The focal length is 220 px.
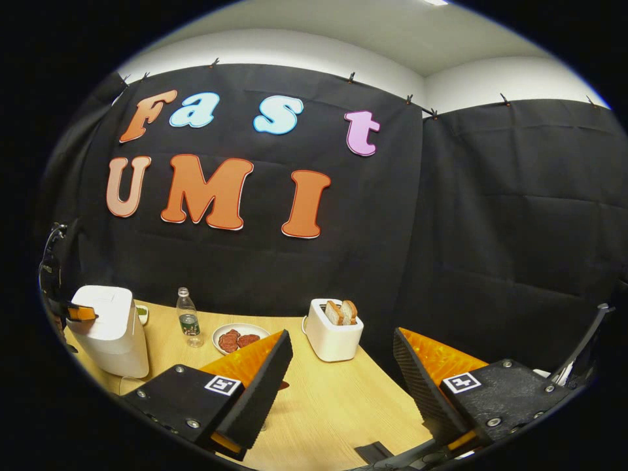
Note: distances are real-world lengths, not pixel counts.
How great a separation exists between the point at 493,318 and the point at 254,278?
0.919m

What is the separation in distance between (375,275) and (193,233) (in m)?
0.810

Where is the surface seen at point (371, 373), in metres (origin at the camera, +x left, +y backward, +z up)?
(-0.138, -0.435, -0.423)

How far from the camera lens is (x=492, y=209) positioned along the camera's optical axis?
0.588 metres

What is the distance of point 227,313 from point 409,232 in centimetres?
94.4

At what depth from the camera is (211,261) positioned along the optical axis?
75.5cm

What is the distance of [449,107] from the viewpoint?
0.982m

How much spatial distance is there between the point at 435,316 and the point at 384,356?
415mm

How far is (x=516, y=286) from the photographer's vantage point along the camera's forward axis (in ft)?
1.414

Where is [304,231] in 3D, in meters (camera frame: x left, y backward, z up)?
(0.038, -0.832, 0.016)

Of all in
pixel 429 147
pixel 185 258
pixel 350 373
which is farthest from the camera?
pixel 429 147

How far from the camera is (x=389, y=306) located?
95.9 cm

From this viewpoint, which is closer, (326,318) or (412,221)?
(326,318)

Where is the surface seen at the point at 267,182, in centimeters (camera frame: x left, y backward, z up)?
(18.0, -76.8, 22.8)

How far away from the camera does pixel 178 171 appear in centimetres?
67.2

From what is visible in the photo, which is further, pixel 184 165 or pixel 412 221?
pixel 412 221

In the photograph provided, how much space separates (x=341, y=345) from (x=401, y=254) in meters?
0.640

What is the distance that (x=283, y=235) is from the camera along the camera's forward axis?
81.6 cm

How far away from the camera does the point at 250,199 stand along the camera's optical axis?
30.00 inches

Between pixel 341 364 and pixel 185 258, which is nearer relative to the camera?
pixel 341 364

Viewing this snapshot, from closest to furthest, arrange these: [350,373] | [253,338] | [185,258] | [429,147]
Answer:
[350,373]
[253,338]
[185,258]
[429,147]

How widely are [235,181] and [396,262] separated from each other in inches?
32.44

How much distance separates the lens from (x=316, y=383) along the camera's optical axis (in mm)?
401
